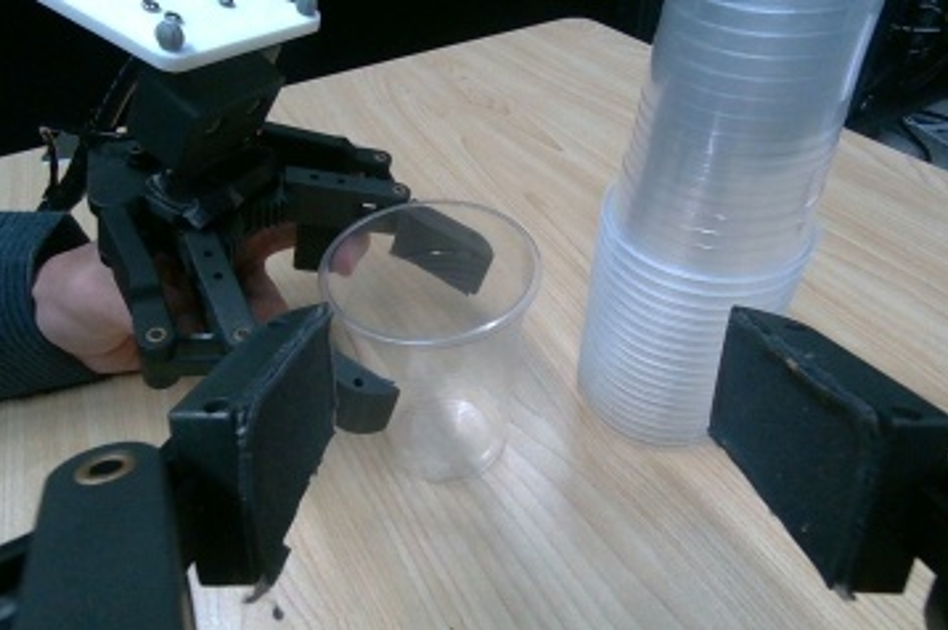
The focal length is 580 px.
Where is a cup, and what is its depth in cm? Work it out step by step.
Pixel: (432, 271)
Endpoints: (394, 454), (444, 203)
Apparent span = sqrt((444 - 394)**2 + (454 - 203)**2) = 256 px
Actual span ~ 9.6 cm
Distance = focal length * actual span / apparent span = 580 * 9.6 / 256 = 21.8 cm
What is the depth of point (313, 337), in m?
0.092
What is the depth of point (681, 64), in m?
0.156
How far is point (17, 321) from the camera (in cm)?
23.9
